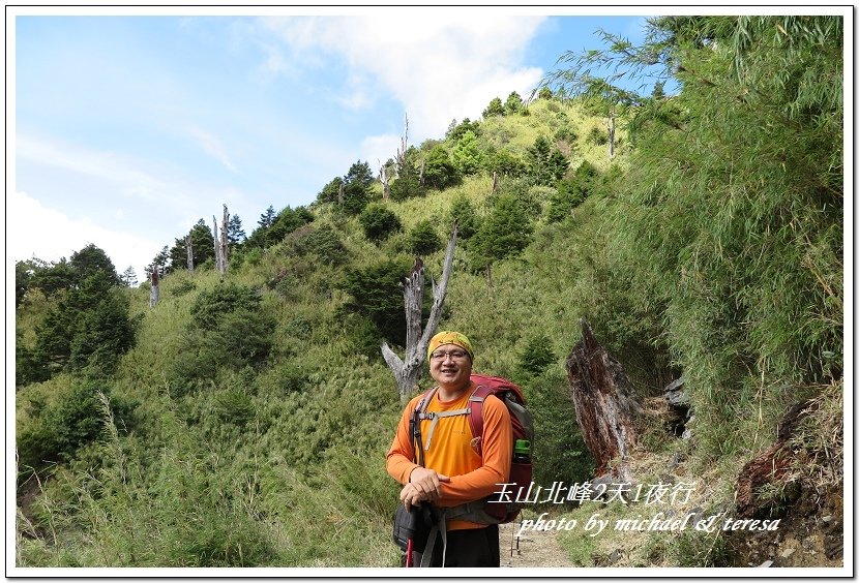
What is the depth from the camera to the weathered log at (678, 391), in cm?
703.1
